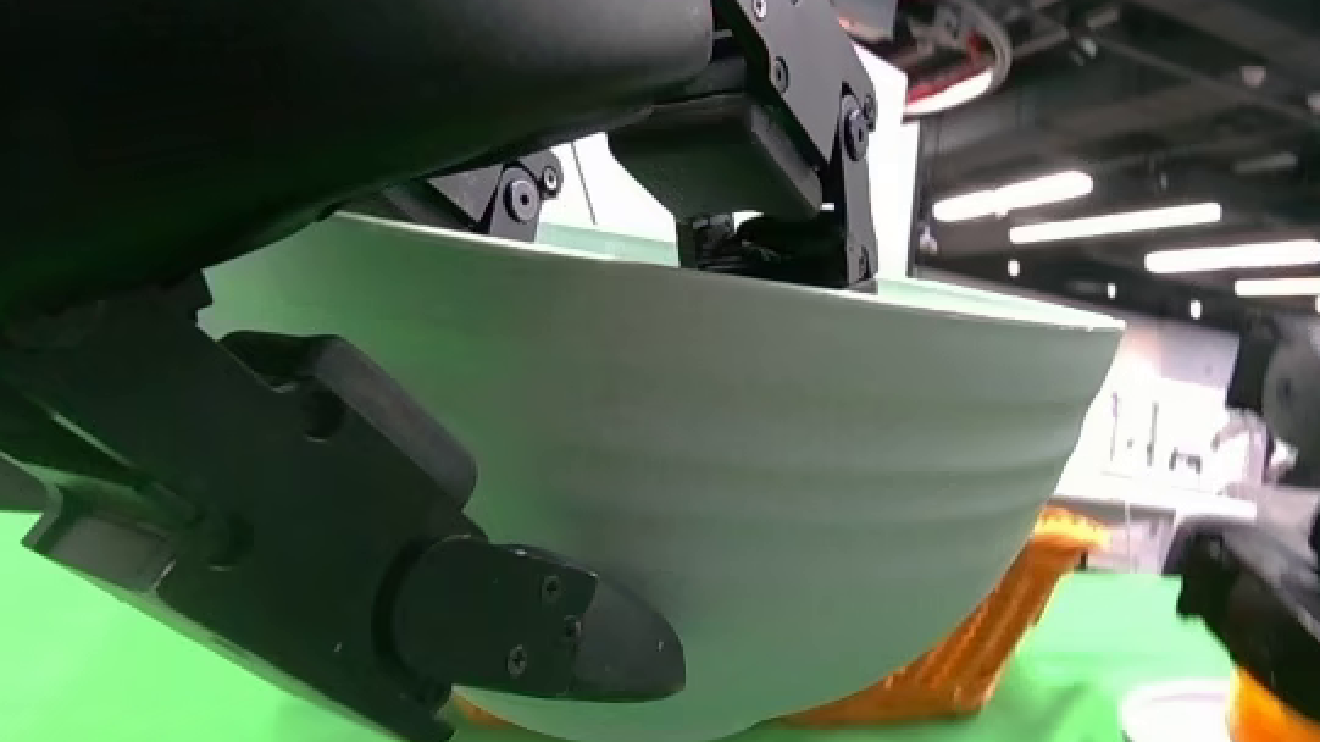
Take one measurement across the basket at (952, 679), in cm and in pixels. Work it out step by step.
Physical span ≈ 12.0 cm
Edge pixels: (868, 724), (1105, 535)
Apparent span = √((1105 − 868)² + (724 − 535)²) = 303 px
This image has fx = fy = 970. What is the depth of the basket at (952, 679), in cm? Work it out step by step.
Distance = focal length × physical span / apparent span = 970 × 12.0 / 303 = 38.4 cm
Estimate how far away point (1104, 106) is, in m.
4.332
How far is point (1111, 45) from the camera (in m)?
3.838
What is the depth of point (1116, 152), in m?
4.915
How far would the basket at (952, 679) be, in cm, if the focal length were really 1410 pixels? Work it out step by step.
Distance = focal length × physical span / apparent span = 1410 × 12.0 / 303 = 55.8 cm
